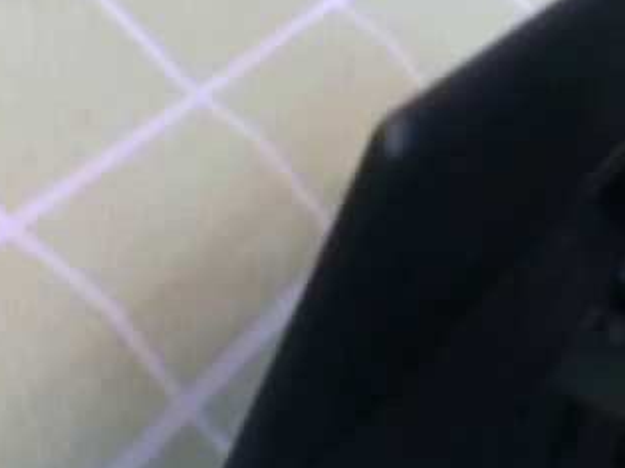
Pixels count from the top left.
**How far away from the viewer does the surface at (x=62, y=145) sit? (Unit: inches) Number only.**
7.9

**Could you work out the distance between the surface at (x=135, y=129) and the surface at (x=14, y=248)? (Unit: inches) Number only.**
1.3

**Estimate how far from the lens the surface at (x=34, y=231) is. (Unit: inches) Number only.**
7.5

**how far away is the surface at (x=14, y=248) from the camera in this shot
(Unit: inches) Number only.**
7.4

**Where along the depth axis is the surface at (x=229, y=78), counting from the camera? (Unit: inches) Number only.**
8.9

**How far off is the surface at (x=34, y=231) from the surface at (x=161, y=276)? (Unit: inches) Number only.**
0.8

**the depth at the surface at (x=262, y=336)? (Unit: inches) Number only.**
7.9

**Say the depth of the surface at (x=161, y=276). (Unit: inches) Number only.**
7.7

